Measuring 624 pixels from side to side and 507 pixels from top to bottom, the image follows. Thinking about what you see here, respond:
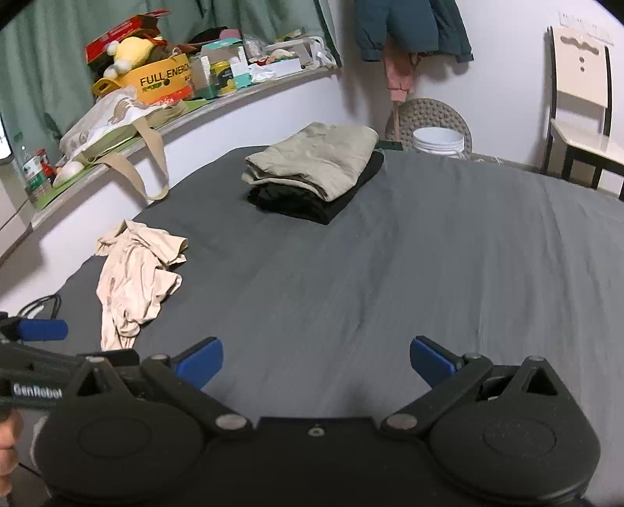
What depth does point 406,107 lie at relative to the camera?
1.39 metres

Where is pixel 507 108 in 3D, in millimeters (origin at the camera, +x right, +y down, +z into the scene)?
(1003, -858, 1113)

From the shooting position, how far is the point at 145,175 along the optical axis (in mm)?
558

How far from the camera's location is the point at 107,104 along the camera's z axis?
566 mm

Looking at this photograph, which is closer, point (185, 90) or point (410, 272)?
point (410, 272)

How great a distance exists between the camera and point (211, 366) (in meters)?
0.11

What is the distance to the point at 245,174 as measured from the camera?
458 mm

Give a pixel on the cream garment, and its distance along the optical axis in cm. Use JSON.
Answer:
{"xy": [134, 281], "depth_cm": 34.1}

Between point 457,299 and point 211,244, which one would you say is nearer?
point 457,299

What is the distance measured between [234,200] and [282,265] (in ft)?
0.73

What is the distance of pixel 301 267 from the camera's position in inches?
13.46

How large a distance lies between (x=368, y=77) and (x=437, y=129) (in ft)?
1.59

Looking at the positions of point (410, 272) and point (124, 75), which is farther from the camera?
point (124, 75)

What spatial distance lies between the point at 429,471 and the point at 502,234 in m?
0.36

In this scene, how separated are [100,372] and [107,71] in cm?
116.2

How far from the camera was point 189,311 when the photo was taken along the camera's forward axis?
1.062 ft

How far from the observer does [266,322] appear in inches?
11.42

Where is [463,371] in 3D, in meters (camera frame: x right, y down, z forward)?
(0.044, 0.031, 0.076)

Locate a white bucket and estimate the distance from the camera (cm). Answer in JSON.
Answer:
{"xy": [438, 142], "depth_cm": 112.8}
